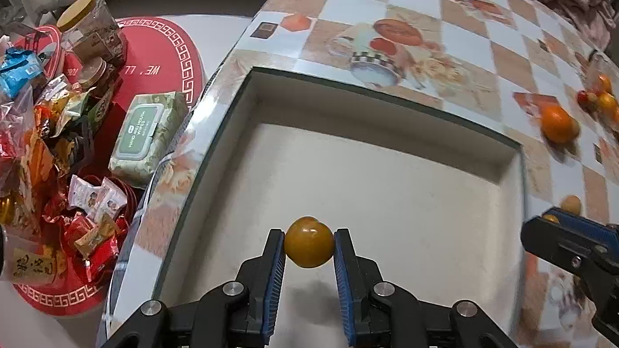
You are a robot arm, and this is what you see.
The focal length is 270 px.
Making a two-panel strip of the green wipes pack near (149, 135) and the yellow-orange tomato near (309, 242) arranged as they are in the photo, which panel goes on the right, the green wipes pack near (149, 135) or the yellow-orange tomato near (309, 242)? The yellow-orange tomato
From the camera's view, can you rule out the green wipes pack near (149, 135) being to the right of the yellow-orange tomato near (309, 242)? Yes
